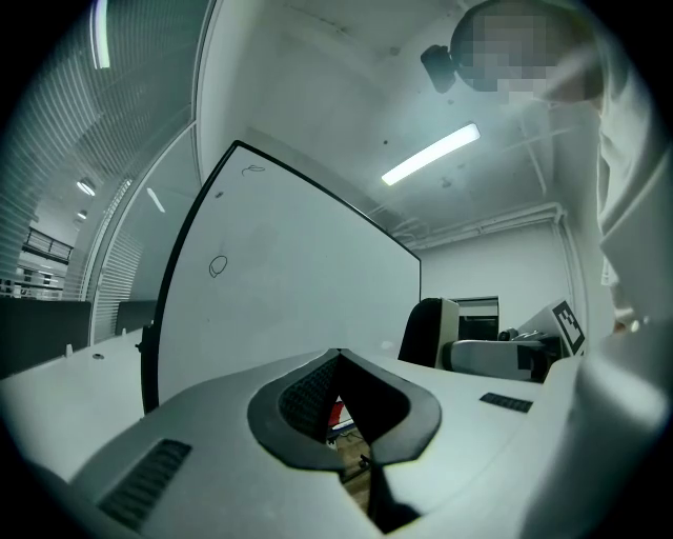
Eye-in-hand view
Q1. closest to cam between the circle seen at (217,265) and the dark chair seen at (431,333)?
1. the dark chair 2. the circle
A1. 1

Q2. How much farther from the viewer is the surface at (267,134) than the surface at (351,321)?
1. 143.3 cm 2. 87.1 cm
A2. 1

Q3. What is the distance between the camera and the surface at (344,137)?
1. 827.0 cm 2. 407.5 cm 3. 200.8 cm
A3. 3

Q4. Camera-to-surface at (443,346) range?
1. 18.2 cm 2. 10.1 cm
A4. 2

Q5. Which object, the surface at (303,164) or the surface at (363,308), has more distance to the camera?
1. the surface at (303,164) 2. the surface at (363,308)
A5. 1

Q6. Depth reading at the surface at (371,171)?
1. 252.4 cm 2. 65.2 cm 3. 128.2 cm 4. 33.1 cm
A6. 1

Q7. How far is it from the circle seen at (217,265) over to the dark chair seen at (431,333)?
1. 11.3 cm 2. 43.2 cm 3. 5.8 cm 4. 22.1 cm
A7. 2

